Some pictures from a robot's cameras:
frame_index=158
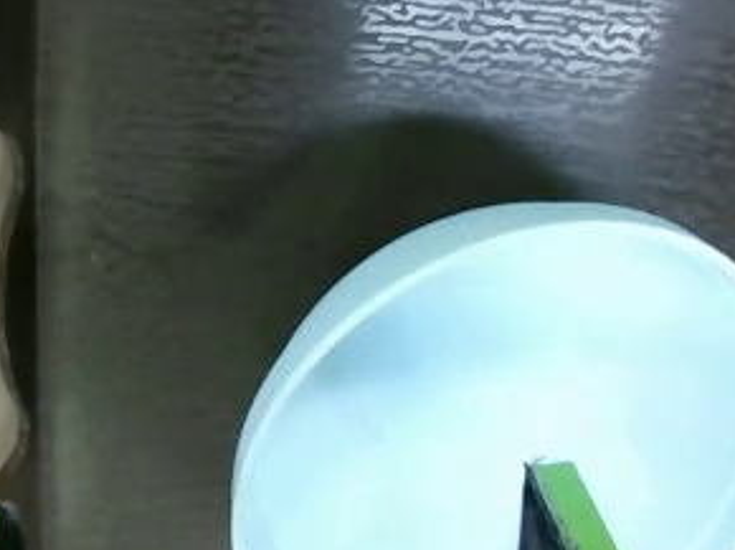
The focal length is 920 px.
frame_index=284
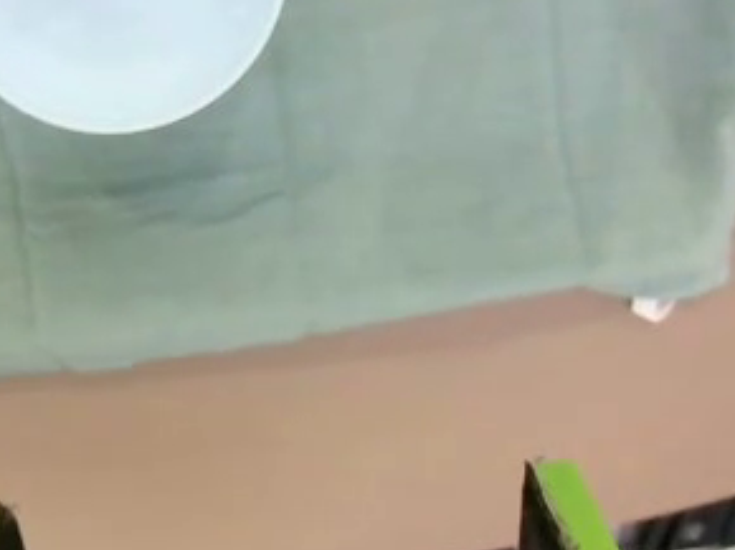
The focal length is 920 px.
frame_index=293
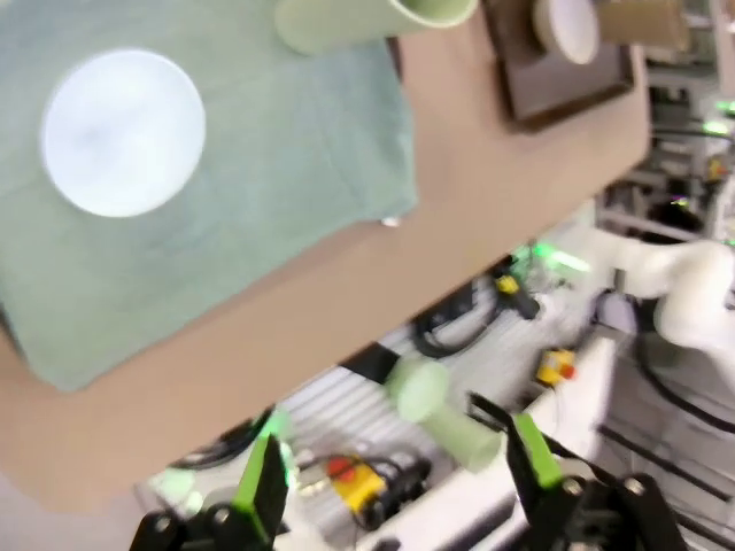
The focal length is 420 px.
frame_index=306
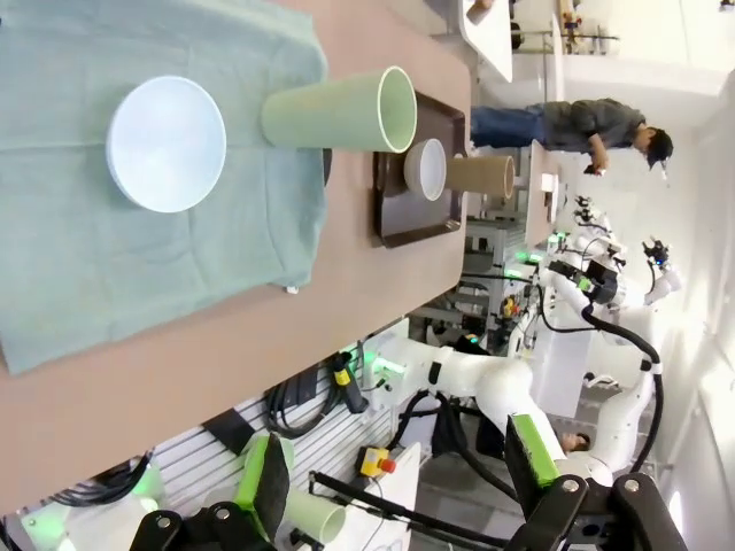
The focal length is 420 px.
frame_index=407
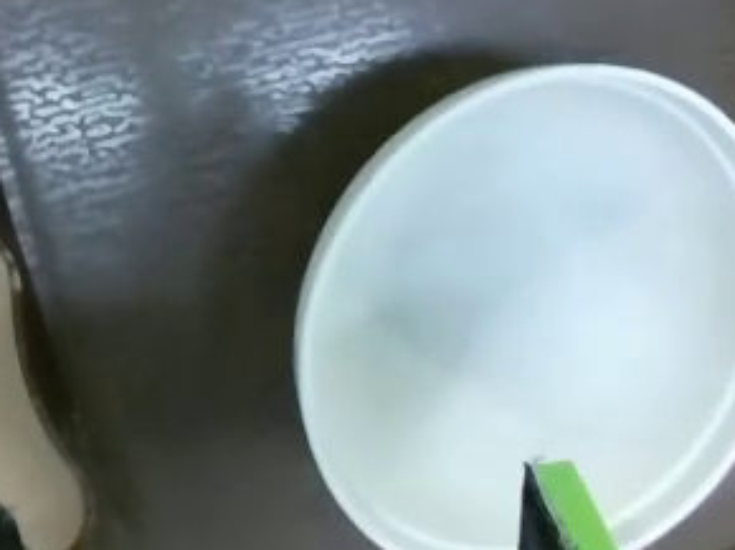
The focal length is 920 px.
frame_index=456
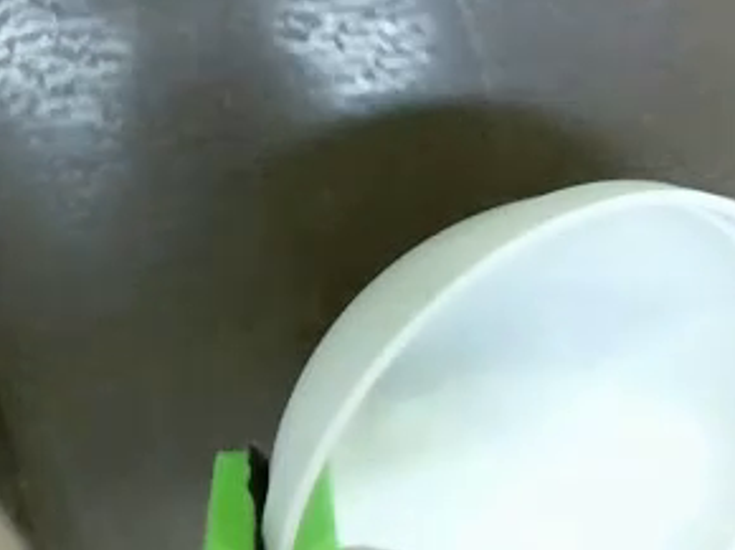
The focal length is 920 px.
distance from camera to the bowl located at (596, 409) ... 7.1 inches
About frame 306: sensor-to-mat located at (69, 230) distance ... 10.3 inches
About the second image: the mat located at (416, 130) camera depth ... 13.9 inches
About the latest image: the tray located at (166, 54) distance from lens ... 6.6 inches
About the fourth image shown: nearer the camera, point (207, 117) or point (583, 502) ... point (583, 502)
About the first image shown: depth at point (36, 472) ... 8.1 inches
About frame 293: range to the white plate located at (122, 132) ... 9.5 inches
